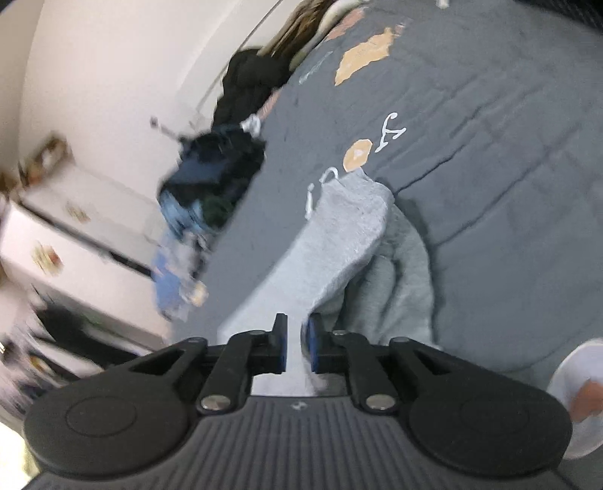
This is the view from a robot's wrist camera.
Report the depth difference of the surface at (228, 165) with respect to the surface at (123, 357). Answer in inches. -38.2 inches
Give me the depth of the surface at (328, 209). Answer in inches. 11.7 inches
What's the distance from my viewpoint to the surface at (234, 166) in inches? 29.9 inches
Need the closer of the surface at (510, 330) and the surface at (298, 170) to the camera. the surface at (510, 330)
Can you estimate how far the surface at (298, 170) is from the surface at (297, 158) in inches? 1.9 inches
